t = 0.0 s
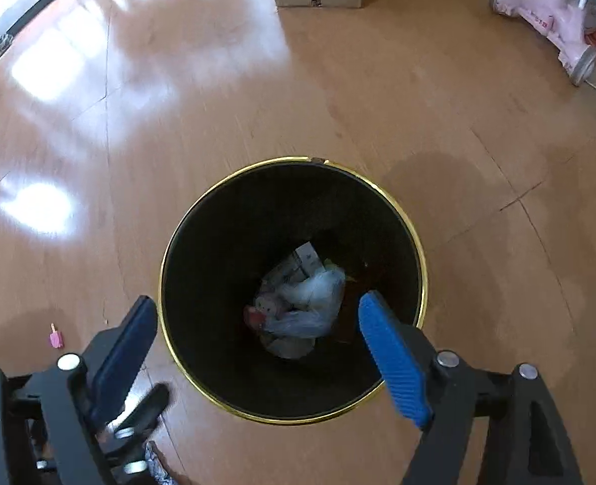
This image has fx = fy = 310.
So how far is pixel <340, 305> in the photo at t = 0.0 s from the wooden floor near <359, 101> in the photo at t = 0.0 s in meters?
0.405
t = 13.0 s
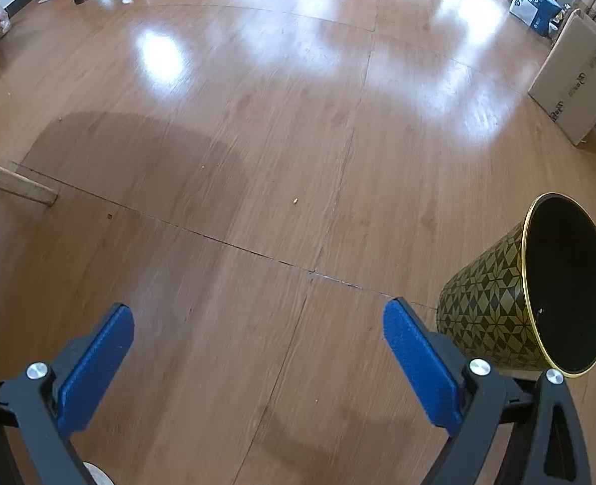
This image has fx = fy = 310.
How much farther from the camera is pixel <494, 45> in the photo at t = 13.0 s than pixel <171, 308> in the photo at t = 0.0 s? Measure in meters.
0.590
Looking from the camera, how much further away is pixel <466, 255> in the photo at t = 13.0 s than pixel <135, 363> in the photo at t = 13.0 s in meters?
0.096
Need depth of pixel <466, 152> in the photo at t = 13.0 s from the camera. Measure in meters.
0.631
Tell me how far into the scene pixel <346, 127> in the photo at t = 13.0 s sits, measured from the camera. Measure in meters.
0.638
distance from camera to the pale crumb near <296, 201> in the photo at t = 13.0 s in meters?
0.573
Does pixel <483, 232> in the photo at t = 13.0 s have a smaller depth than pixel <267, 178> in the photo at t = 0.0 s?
nope
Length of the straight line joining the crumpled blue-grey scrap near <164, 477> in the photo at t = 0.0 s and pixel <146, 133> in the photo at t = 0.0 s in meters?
0.743
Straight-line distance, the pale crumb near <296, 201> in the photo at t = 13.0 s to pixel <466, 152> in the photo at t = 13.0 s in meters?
0.426
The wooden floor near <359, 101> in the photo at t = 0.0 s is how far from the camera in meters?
0.584
